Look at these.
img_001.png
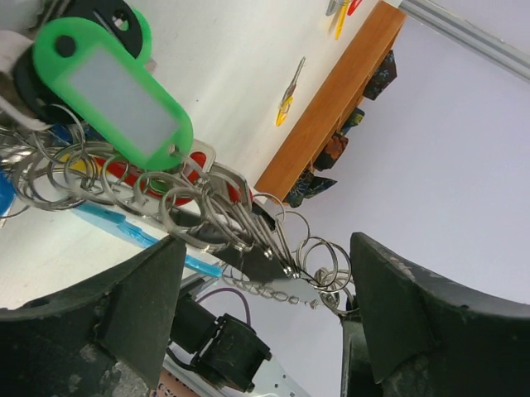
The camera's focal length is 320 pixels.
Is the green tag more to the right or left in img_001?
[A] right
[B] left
[B]
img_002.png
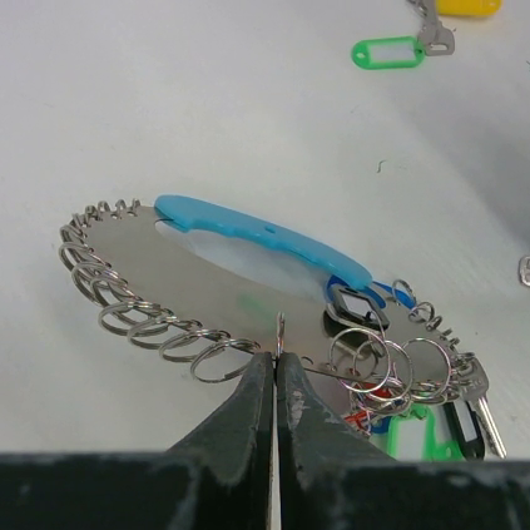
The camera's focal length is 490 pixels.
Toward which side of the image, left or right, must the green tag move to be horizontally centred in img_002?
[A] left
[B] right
[A]
